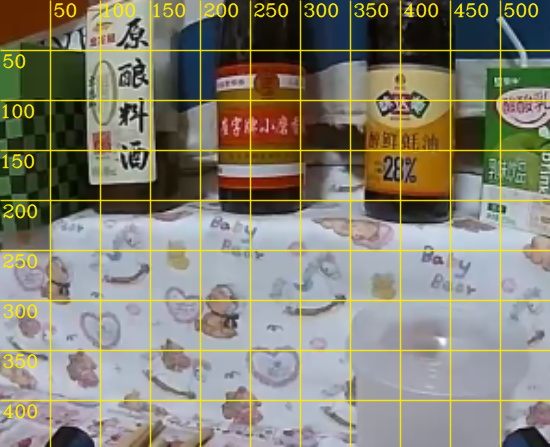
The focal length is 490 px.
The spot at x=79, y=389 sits 354 millimeters from the camera.
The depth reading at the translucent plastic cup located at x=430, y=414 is 200 millimeters.
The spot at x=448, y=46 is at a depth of 284 millimeters.
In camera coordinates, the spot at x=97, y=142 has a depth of 346 millimeters.
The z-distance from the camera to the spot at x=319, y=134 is 397 millimeters.
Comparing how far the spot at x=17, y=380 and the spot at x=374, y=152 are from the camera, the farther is the spot at x=17, y=380.
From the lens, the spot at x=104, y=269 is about 329 millimeters away.
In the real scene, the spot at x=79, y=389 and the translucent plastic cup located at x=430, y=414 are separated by 282 millimeters, point to point.
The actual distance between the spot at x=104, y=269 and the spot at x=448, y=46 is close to 278 millimeters.
